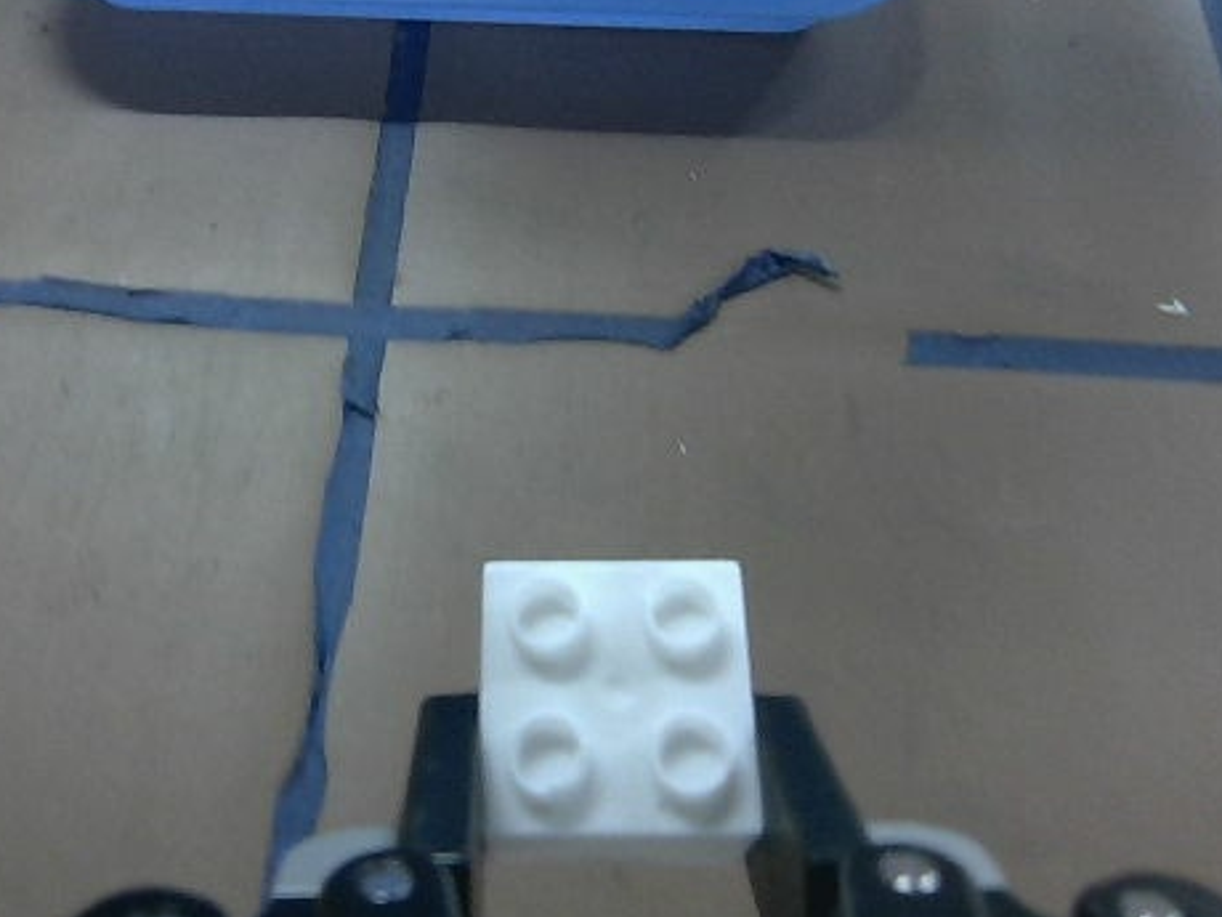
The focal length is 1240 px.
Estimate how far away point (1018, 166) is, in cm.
33.6
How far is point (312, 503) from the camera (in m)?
0.288
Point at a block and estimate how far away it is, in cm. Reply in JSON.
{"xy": [617, 729], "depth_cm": 14.3}
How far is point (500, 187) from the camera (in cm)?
33.4
